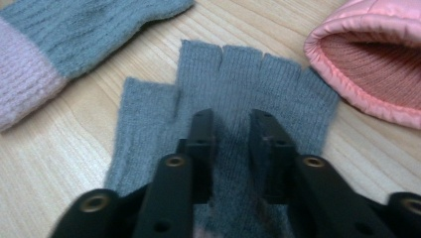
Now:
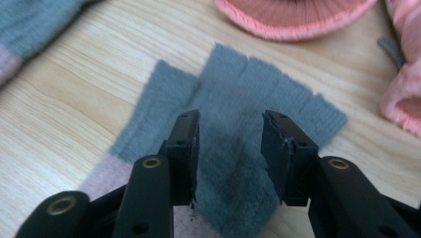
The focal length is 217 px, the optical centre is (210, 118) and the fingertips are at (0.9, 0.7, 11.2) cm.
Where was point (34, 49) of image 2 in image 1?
[82, 69]
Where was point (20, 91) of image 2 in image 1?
[58, 114]
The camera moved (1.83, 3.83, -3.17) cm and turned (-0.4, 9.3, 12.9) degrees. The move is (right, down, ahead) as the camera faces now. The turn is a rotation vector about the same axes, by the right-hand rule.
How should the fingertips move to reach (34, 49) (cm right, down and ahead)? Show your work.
Match in image 1: (82, 69)
Lens distortion: small
Corrected for the turn = (82, 69) rotated by (0.4, -9.3, -12.9) degrees = (20, 99)
Shift in y = 99 - 49 = 50 px
Pixels from centre = 99 - 118 = -19 px
Depth = (focal length × move down - pixels from centre × move ahead) / shift = (217 × 3.83 - (-19) × (-3.17)) / 50 = (831.11 - 60.23) / 50 = 770.88 / 50 = 15.4 cm
Right of the camera ≈ -12.6 cm
Down from the camera ≈ -5.0 cm
Offset = (right, down, depth) - fingertips = (-12.6, -5.0, 15.4) - (0.9, 0.7, 11.2) = (-13.5, -5.7, 4.2) cm
Would the fingertips close on that exact spot? no
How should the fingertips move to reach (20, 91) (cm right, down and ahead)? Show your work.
Match in image 1: (58, 114)
Lens distortion: small
Corrected for the turn = (58, 114) rotated by (0.4, -9.3, -12.9) degrees = (2, 155)
Shift in y = 155 - 91 = 64 px
Pixels from centre = 155 - 118 = 37 px
Depth = (focal length × move down - pixels from centre × move ahead) / shift = (217 × 3.83 - 37 × (-3.17)) / 64 = (831.11 - (-117.29)) / 64 = 948.4 / 64 = 14.8 cm
Right of the camera ≈ -13.1 cm
Down from the camera ≈ -1.9 cm
Offset = (right, down, depth) - fingertips = (-13.1, -1.9, 14.8) - (0.9, 0.7, 11.2) = (-14.0, -2.6, 3.6) cm
Would the fingertips close on that exact spot? no
